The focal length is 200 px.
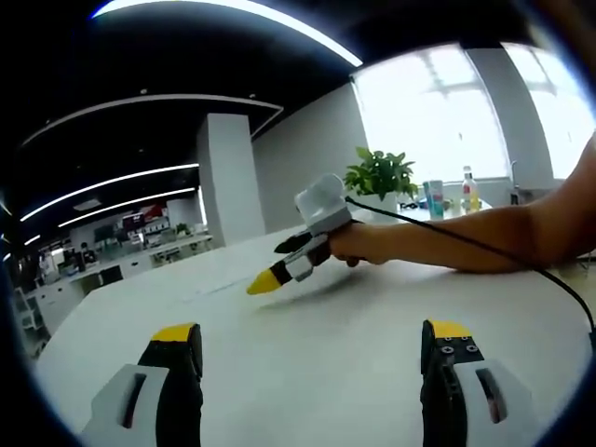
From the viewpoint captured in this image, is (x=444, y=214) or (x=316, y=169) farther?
(x=316, y=169)

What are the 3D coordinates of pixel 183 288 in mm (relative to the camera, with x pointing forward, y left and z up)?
(402, 300, -128)

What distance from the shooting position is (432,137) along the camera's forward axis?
1721mm

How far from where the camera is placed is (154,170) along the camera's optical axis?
11.377 ft

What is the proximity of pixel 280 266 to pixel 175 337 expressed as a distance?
7.64 inches

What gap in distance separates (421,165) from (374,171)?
1.553 m

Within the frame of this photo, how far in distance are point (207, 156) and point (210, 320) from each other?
2824 mm

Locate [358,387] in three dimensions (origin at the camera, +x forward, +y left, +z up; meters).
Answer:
(0.111, -0.038, -0.113)

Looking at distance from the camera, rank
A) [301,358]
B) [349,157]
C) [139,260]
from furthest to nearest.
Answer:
1. [349,157]
2. [139,260]
3. [301,358]

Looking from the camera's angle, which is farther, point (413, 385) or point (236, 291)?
point (236, 291)

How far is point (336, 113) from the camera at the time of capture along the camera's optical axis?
7.817 ft

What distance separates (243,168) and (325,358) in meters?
2.931

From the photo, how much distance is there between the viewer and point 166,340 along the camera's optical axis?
0.230ft

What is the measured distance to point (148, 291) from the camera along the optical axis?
15.49 inches

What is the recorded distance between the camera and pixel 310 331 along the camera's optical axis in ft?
0.654

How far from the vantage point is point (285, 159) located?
324.0cm

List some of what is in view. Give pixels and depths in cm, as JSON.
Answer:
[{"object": "bare white table", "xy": [355, 327], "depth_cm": 19.2}]

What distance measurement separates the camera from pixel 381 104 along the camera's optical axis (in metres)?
2.007
